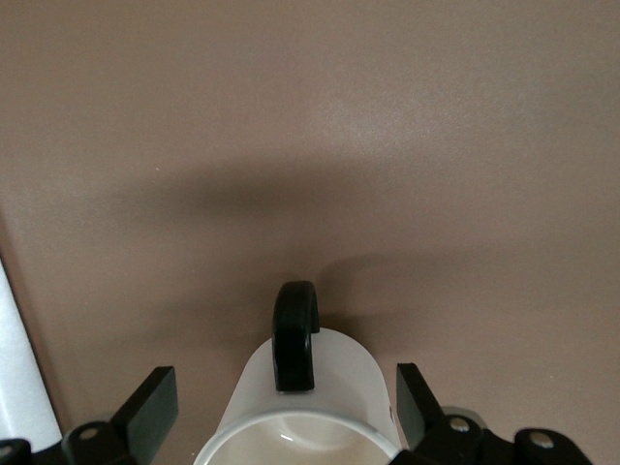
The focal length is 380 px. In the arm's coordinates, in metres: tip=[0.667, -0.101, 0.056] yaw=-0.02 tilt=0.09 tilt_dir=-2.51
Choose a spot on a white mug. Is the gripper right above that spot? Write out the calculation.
White mug: at (324, 412)
Going straight down, the gripper lands at: (287, 370)
Offset right in the picture ≈ 0.016 m
Offset up in the picture ≈ -0.008 m
Picture right, in the arm's axes = (cos(yaw), sin(yaw)) = (cos(-0.02), sin(-0.02)) = (1.000, -0.020)
Picture up, in the arm's axes = (-sin(yaw), cos(yaw)) = (0.020, 1.000)
Move = offset right × picture right + offset up × picture up = 0.016 × (1.000, -0.020) + (-0.008) × (0.020, 1.000) = (0.016, -0.008) m
Target = tip + move = (0.667, -0.101) + (0.016, -0.008) = (0.683, -0.109) m
Length of the move = √(0.016² + (-0.008)²) = 0.018 m
Lined up (within 0.02 m)? 0.018 < 0.02, so yes
